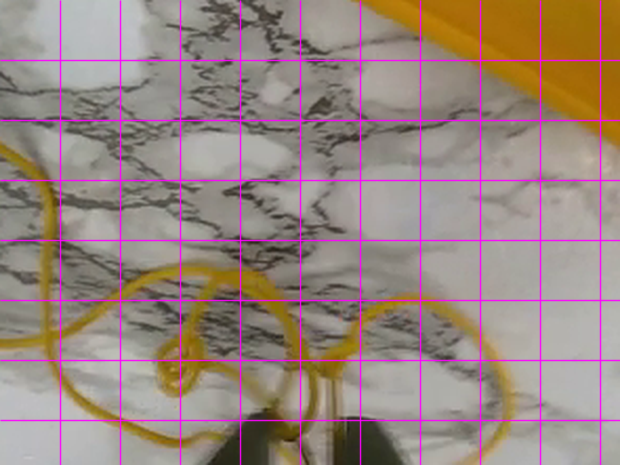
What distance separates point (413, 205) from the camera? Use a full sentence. The z-distance from the camera to point (413, 205) is 6 inches.
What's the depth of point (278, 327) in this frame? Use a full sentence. In camera coordinates, point (278, 327) has a depth of 7 inches.
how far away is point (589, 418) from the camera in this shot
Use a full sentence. Point (589, 418) has a depth from the camera of 7 inches.
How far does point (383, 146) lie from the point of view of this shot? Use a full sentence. As far as I can tell, point (383, 146) is 6 inches from the camera.
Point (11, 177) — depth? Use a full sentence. The scene depth at point (11, 177) is 6 inches.
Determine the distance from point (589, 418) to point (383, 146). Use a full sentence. distance from point (589, 418) to point (383, 146) is roughly 3 inches
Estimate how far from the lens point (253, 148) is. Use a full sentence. The camera is separated from point (253, 148) by 6 inches.
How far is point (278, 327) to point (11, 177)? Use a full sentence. Measured point to point, point (278, 327) and point (11, 177) are 2 inches apart.
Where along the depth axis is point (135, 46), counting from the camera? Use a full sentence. As far as I can tell, point (135, 46) is 6 inches from the camera.
